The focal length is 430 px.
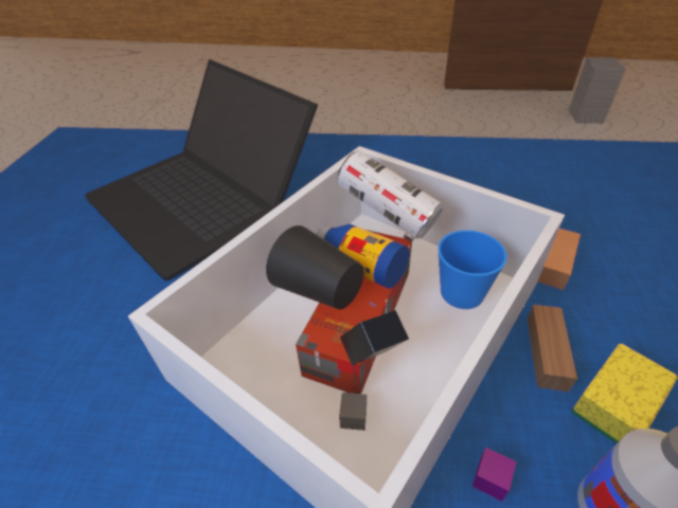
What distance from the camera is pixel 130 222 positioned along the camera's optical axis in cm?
71.4

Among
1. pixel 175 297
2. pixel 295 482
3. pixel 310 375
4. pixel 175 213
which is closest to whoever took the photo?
pixel 295 482

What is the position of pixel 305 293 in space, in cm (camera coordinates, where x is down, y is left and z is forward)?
(4.3, 3.6, 46.4)

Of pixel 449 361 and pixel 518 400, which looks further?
pixel 449 361

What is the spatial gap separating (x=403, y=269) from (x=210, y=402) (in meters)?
0.254

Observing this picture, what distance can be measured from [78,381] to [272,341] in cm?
23.2

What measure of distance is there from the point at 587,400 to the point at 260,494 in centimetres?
33.8

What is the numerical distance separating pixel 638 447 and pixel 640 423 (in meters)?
0.099

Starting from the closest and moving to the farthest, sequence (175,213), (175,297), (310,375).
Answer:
(175,297), (310,375), (175,213)

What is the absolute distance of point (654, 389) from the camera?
1.423 ft

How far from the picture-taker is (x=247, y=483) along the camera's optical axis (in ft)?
1.384

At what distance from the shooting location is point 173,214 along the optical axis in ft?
2.378

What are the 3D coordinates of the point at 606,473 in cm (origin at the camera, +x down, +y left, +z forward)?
(18.0, -21.9, 35.2)

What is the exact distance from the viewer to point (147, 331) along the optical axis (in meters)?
0.412

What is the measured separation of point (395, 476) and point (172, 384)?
0.999ft

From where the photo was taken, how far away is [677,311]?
0.553m

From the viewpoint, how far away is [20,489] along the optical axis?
426mm

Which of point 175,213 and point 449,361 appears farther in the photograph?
point 175,213

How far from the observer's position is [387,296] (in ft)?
1.637

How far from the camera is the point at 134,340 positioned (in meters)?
0.553

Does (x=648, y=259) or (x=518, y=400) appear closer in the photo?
(x=518, y=400)

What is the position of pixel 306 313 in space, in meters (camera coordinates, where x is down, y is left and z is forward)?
(0.079, 0.043, 0.570)

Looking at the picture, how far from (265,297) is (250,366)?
106 millimetres
